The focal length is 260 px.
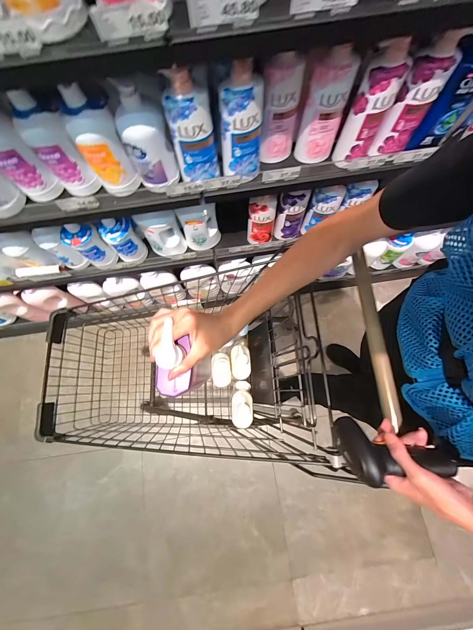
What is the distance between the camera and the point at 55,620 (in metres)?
1.083

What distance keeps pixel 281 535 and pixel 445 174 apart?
139.2cm

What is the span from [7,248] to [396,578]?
6.378 feet

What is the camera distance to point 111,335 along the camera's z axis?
90.6 cm

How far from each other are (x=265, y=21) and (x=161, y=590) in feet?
5.944

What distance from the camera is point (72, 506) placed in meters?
1.184

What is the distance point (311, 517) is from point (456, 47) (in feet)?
4.907

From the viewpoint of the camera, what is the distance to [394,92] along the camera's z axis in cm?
50.3

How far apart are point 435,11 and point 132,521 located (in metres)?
1.786

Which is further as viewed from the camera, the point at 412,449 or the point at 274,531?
the point at 274,531

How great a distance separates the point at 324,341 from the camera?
4.384ft

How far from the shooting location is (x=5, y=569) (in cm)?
112.7

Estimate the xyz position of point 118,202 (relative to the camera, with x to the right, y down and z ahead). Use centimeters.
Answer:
(-29.2, -27.9, 63.4)

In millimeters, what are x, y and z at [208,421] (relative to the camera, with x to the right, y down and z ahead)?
(-95, 368, 884)

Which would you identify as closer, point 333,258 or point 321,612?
point 333,258

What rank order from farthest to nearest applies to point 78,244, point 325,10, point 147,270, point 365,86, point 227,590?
point 227,590
point 147,270
point 78,244
point 365,86
point 325,10

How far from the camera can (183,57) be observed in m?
0.385

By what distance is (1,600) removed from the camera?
1.100 metres

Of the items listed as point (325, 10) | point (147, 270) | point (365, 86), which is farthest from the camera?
point (147, 270)

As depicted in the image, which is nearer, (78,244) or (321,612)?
(78,244)

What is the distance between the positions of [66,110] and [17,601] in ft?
6.013

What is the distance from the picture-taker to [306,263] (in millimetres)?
373

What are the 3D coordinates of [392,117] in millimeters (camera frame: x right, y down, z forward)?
(341, -433, 562)
